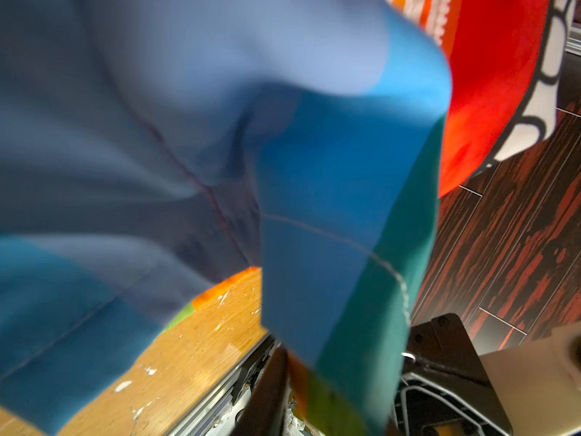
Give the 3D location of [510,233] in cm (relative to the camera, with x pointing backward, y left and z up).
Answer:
(-53.0, -52.0, -3.3)

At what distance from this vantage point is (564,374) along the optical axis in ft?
0.396

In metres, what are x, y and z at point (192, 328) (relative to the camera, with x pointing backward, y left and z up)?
(-0.170, 0.065, -0.070)

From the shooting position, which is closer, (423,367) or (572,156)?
(423,367)

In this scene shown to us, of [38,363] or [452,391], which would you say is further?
[452,391]

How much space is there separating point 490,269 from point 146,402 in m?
0.691

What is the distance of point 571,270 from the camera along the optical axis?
0.486 meters

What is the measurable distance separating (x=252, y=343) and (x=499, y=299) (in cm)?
59.4

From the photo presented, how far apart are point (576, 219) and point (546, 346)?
1.964 ft

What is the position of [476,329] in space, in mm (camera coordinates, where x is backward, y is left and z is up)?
(-559, -460, -257)

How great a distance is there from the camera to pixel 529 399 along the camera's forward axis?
0.129 m

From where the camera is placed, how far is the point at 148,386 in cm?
15.3

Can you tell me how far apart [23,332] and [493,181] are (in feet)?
2.421

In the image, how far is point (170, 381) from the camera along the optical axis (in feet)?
0.573

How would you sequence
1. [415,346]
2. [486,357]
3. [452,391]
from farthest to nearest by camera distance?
[415,346] → [486,357] → [452,391]

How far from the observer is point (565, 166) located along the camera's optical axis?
1.612 ft

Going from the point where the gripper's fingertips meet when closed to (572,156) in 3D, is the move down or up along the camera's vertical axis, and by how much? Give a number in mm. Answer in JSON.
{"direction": "up", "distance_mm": 181}

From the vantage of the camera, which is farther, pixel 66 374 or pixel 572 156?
pixel 572 156

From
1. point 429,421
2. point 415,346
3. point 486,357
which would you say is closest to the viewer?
point 429,421

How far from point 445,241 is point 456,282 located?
0.101 meters

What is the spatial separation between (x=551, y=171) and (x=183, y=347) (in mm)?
761

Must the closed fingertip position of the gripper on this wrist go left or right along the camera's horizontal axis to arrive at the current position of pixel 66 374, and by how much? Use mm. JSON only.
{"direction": "left", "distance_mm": 69}

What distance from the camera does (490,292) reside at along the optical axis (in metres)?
0.546

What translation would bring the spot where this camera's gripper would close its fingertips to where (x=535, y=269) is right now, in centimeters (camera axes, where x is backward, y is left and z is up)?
(-41.9, -55.9, -5.9)

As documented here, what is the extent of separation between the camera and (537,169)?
0.510 metres

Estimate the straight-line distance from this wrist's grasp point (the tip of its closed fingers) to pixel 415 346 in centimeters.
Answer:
13.8

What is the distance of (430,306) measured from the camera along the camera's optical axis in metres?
0.600
